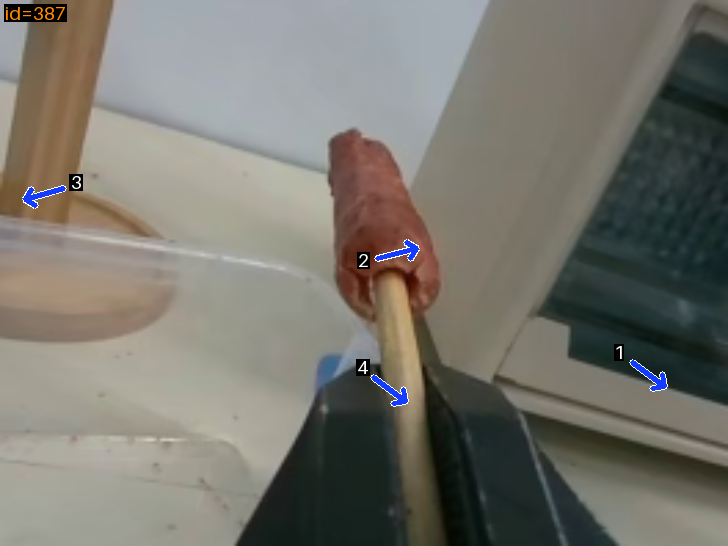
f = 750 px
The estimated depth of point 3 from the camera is 30.2 centimeters.
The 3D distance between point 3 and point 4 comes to 26.3 centimeters.
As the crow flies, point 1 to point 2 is 23.0 centimeters.
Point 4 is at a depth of 8.4 centimeters.
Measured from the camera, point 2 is 11.6 centimeters away.
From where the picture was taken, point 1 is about 30.9 centimeters away.
